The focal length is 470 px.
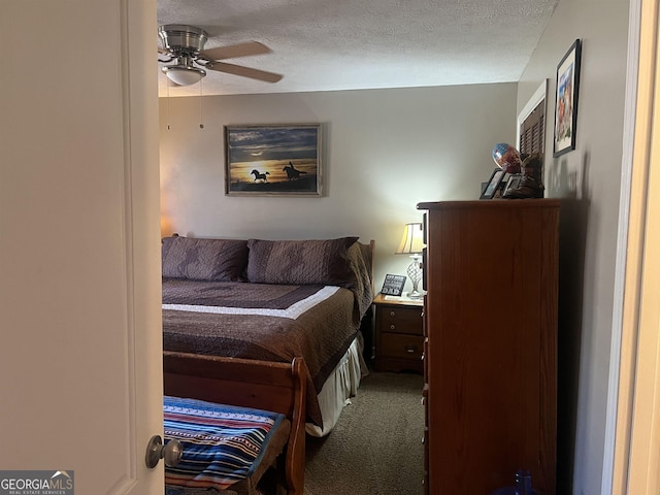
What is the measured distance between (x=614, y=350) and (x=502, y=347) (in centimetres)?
63

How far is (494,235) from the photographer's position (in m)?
1.62

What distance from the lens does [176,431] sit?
67.8 inches

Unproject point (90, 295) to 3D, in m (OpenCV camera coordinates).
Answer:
(-0.34, 0.07, 0.68)

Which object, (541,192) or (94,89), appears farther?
(541,192)

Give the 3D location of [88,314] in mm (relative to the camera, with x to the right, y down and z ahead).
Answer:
(-344, 95, 674)

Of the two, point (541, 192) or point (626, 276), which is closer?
point (626, 276)

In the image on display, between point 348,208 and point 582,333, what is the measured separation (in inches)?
107

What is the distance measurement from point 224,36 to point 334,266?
173 centimetres

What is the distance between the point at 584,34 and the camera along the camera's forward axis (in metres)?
1.63

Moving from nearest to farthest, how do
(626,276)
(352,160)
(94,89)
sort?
(94,89) < (626,276) < (352,160)

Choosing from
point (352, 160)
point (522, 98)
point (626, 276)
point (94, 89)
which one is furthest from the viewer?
point (352, 160)

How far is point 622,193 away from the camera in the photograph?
0.99 m

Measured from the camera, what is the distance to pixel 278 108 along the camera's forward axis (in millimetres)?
4172

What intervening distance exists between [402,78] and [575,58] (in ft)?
6.92

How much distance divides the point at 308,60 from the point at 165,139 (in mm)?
1895

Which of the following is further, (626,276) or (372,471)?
(372,471)

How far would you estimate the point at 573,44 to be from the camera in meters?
1.73

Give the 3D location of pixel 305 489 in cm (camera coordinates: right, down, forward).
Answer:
(-11, 113, 222)

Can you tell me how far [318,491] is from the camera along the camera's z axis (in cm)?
221

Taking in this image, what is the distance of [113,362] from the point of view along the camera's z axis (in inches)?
29.1

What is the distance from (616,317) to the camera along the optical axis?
1.03 m

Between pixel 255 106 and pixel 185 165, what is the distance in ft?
2.84
